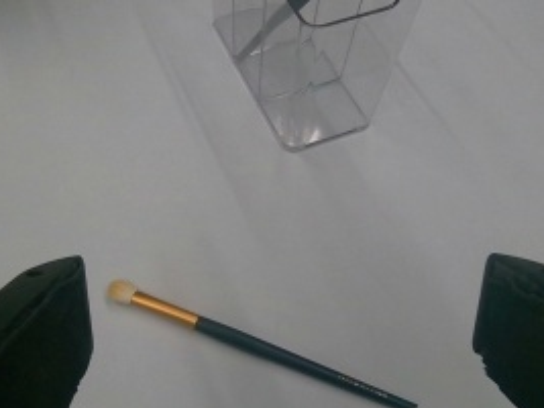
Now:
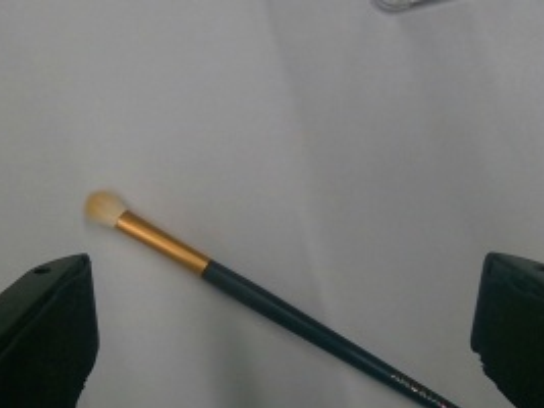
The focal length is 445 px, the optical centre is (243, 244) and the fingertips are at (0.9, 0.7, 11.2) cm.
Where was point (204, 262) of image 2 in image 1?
[195, 318]
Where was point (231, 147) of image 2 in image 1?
[206, 242]
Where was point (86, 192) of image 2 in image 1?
[107, 282]
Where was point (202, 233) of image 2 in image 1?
[193, 302]
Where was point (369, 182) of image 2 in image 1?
[304, 253]
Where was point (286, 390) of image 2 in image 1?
[267, 405]
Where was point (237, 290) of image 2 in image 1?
[223, 335]
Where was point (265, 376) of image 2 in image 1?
[251, 396]
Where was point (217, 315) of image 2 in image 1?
[208, 356]
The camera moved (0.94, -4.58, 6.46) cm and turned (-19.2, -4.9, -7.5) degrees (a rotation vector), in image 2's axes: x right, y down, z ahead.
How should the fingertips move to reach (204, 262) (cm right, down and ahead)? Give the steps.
In image 1: (195, 318)
Lens distortion: small
Corrected for the turn = (195, 318) rotated by (19.2, 4.9, 7.5) degrees = (234, 163)
Parallax in y = 163 − 262 = -99 px
Pixels from centre = 163 − 244 = -81 px
Depth = (focal length × move down − pixels from centre × move ahead) / parallax = (445 × (-4.58) − (-81) × 6.46) / (-99) = (-2038.1 − (-523.26)) / (-99) = -1514.84 / (-99) = 15.3 cm
Right of the camera = (x − centre x) × depth / focal length = (204 − 243) × 15.3 / 445 = -1.3 cm
Down from the camera = (y − centre y) × depth / focal length = (262 − 244) × 15.3 / 445 = 0.6 cm
From the fingertips = (right, down, depth) − fingertips = (-1.3, 0.6, 15.3) − (0.9, 0.7, 11.2) = (-2.2, -0.1, 4.1) cm
If I closed now, would that point be between the fingertips? no
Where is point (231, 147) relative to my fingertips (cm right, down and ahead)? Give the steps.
In image 1: (206, 242)
Lens distortion: small
Corrected for the turn = (206, 242) rotated by (19.2, 4.9, 7.5) degrees = (254, 85)
Parallax in y = 85 − 147 = -62 px
Pixels from centre = 85 − 244 = -159 px
Depth = (focal length × move down − pixels from centre × move ahead) / parallax = (445 × (-4.58) − (-159) × 6.46) / (-62) = (-2038.1 − (-1027.14)) / (-62) = -1010.96 / (-62) = 16.3 cm
Right of the camera = (x − centre x) × depth / focal length = (231 − 243) × 16.3 / 445 = -0.4 cm
Down from the camera = (y − centre y) × depth / focal length = (147 − 244) × 16.3 / 445 = -3.6 cm
From the fingertips = (right, down, depth) − fingertips = (-0.4, -3.6, 16.3) − (0.9, 0.7, 11.2) = (-1.3, -4.3, 5.1) cm
If I closed now, would that point be between the fingertips? no
